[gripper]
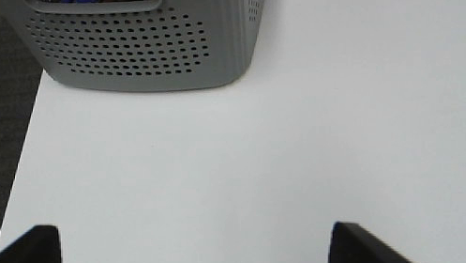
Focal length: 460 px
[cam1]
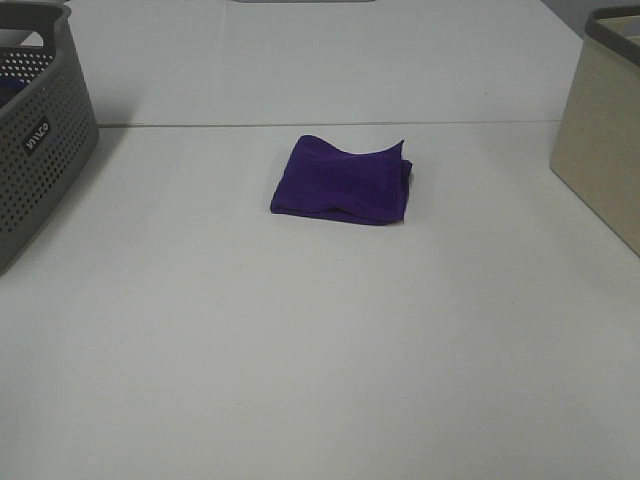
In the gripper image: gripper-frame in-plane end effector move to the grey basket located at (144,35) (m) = left 0.041 / up 0.007
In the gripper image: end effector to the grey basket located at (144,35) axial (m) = 0.329
